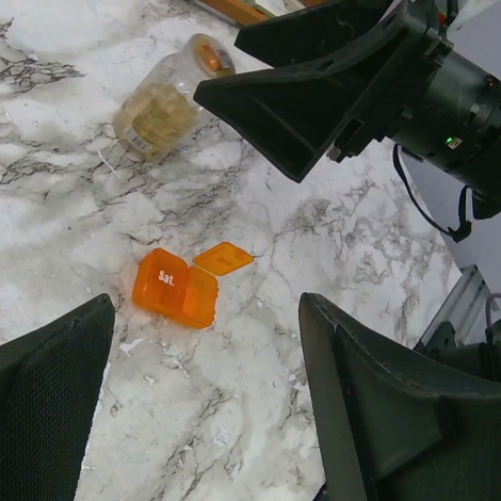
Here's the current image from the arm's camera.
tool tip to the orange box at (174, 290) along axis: 7.6 centimetres
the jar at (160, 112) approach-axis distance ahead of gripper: 17.9 centimetres
